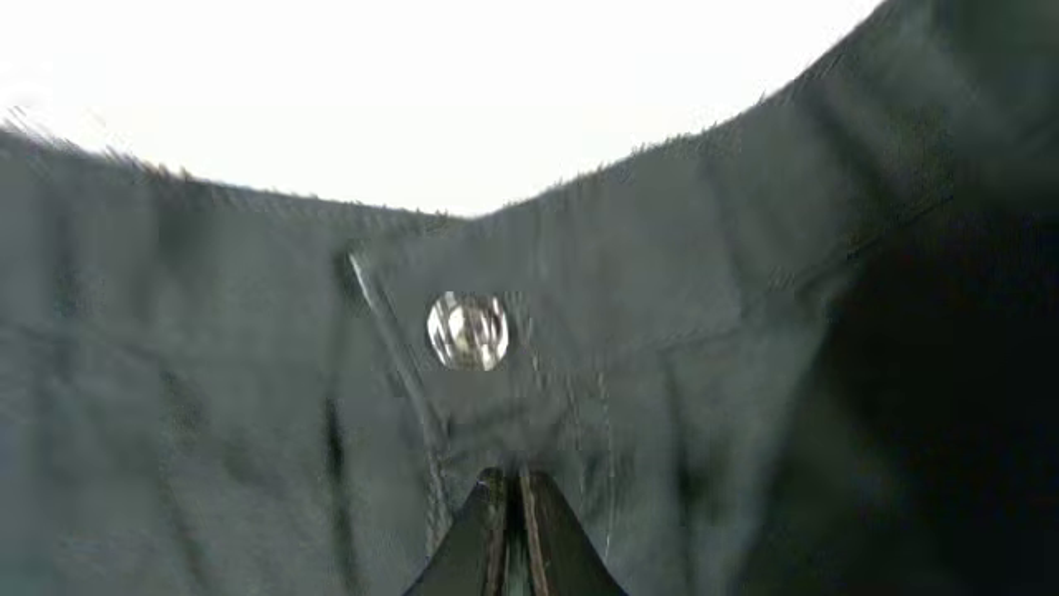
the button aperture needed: 1.8 centimeters
